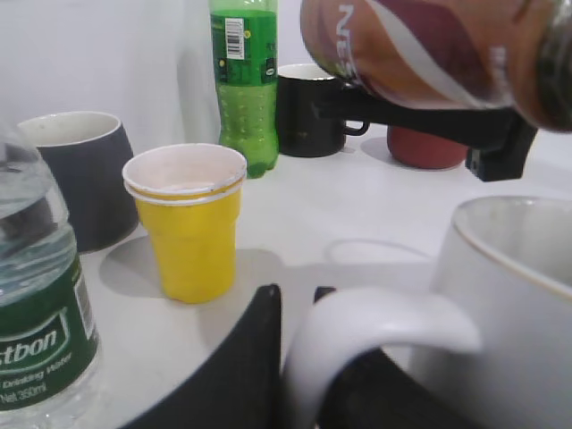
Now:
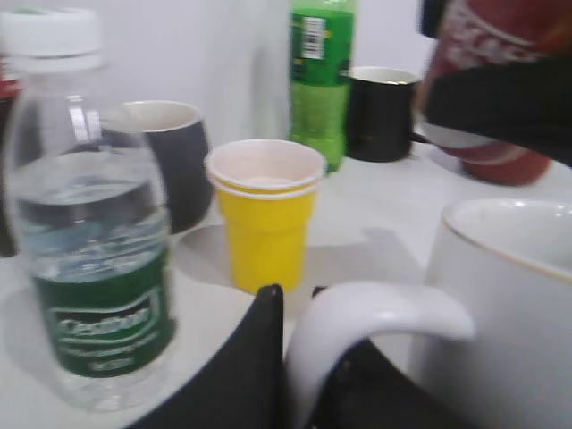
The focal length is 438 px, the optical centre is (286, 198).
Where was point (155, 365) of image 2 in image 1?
[76, 389]
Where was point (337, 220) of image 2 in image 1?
[272, 219]
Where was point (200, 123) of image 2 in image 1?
[119, 132]
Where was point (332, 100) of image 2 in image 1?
[259, 100]
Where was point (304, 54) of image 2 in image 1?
[227, 55]
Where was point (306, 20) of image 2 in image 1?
[227, 20]
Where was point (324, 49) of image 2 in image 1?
[247, 49]
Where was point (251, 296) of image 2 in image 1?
[183, 304]
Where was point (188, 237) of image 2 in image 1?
[115, 251]
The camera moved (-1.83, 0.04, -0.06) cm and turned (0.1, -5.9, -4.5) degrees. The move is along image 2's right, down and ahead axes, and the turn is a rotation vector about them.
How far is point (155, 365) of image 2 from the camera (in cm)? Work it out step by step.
Same point in image 1: (76, 389)
Lens distortion: small
With the camera's turn undone = (76, 389) rotated by (-0.1, 5.9, 4.5) degrees = (115, 367)
Parallax in x = 115 - 155 = -40 px
Pixels from centre = 115 - 286 = -171 px
Depth = (focal length · move right - pixels from centre · move ahead) / parallax = (438 · (-1.83) - (-171) · (-0.06)) / (-40) = (-801.54 - 10.26) / (-40) = -811.8 / (-40) = 20.3 cm
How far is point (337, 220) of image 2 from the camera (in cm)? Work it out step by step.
Same point in image 1: (272, 219)
Lens distortion: small
With the camera's turn undone = (272, 219) rotated by (-0.1, 5.9, 4.5) degrees = (315, 220)
Parallax in x = 315 - 337 = -22 px
Pixels from centre = 315 - 286 = 29 px
Depth = (focal length · move right - pixels from centre · move ahead) / parallax = (438 · (-1.83) - 29 · (-0.06)) / (-22) = (-801.54 - (-1.74)) / (-22) = -799.8 / (-22) = 36.4 cm
